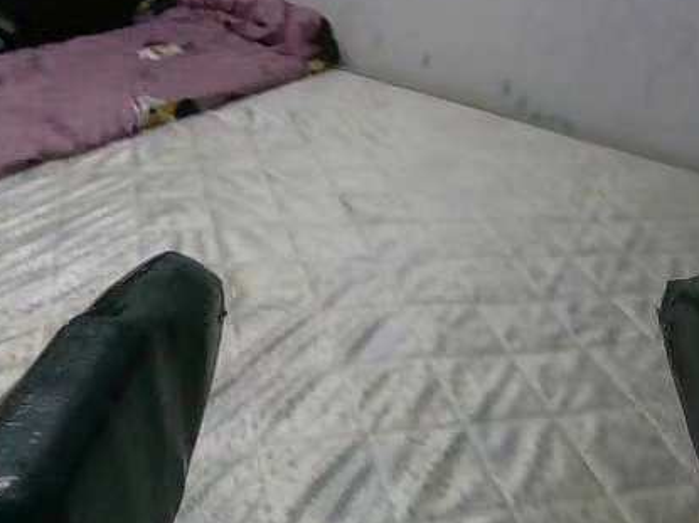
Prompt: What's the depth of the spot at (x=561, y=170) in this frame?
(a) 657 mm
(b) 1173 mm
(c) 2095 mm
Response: (b)

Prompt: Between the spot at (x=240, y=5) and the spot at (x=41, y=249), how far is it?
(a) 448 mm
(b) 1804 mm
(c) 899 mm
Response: (c)

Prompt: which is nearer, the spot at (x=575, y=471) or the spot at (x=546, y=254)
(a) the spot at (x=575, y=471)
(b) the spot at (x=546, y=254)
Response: (a)

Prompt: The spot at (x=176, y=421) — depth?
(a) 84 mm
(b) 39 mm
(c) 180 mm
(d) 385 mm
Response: (a)

